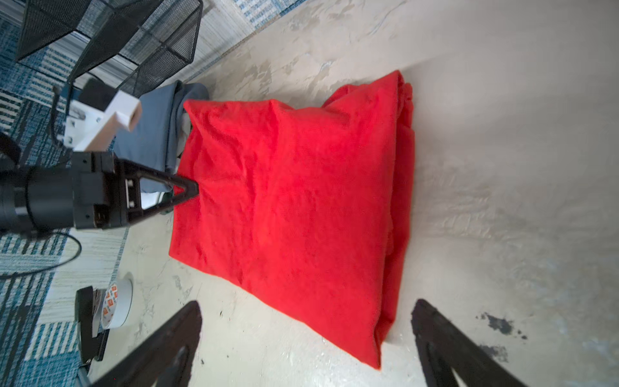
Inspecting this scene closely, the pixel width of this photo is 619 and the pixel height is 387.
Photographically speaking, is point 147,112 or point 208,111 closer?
point 208,111

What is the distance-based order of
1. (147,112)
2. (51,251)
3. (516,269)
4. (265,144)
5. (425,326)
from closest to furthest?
1. (425,326)
2. (516,269)
3. (265,144)
4. (147,112)
5. (51,251)

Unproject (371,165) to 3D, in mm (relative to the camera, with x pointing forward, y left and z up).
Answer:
(184, -56, 21)

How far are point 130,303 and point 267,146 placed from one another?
47.5 centimetres

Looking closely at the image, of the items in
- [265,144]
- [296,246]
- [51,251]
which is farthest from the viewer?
[51,251]

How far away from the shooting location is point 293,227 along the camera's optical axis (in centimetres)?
21.7

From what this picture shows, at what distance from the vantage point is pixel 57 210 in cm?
19.7

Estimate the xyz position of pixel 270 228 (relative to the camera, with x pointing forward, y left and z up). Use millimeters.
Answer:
(237, 38, -37)

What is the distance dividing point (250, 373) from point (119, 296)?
1.309 ft

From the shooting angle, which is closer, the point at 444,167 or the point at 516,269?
the point at 516,269

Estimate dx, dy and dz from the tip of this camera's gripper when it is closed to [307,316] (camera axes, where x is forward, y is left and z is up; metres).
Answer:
(0.102, -0.002, -0.055)

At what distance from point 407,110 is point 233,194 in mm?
218

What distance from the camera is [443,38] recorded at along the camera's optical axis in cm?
20.7

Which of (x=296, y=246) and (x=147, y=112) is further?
(x=147, y=112)

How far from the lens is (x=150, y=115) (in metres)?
0.444

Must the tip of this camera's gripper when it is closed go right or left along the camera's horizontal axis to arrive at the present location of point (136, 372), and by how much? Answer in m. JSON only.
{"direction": "left", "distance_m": 0.046}

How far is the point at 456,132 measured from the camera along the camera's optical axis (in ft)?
0.594

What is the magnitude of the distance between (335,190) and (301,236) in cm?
5.3

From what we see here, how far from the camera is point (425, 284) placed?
0.168 meters

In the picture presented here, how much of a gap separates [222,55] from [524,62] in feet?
1.757

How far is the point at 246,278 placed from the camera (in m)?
0.254

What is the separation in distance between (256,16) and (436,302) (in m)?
0.520

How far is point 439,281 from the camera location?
0.163 m

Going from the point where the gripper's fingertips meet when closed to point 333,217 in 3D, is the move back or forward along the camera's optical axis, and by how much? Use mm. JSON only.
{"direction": "forward", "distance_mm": 102}

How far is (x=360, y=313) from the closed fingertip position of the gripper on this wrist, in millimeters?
94

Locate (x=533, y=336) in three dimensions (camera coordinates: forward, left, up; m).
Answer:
(0.130, -0.137, -0.082)

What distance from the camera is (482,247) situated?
0.505ft
